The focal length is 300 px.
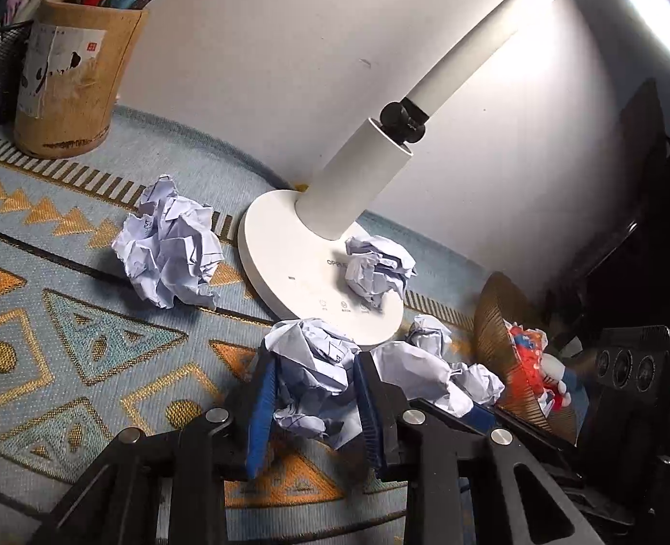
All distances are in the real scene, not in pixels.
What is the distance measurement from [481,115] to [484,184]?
0.314ft

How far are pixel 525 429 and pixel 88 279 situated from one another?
0.891 ft

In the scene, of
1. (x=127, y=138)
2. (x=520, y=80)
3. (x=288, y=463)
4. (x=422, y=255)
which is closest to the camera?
(x=288, y=463)

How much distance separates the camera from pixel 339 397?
0.372 ft

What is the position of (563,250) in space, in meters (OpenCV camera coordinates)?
(0.441, -0.047, 0.444)

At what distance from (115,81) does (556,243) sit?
64.0 centimetres

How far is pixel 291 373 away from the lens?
108 millimetres

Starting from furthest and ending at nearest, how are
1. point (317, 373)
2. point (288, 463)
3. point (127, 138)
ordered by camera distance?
point (127, 138) → point (288, 463) → point (317, 373)

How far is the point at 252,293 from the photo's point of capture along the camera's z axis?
0.189 meters

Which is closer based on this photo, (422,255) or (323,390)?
(323,390)

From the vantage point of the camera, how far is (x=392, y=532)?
13.2cm

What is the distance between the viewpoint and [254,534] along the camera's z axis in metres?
0.094

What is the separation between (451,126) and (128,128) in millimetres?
320

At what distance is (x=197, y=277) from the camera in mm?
132

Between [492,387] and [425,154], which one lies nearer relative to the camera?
[492,387]

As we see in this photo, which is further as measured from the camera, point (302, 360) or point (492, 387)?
point (492, 387)

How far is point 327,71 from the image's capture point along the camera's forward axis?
218 mm

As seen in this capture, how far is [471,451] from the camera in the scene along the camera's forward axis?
0.214ft

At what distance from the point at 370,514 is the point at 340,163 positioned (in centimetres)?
24.4

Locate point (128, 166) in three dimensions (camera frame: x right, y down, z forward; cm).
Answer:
(-16.0, -8.6, 18.1)

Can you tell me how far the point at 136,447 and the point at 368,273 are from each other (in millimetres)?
175

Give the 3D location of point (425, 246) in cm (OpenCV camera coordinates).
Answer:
(12.4, -3.6, 39.1)

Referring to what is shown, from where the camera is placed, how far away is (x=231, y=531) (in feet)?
0.295
